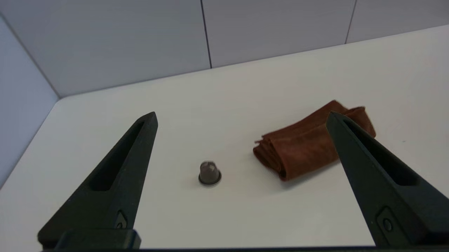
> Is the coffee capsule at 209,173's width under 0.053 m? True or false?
true
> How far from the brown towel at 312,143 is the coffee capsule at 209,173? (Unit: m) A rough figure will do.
0.16 m
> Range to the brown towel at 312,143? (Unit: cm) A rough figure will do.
34 cm
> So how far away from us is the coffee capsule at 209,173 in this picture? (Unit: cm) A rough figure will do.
33 cm
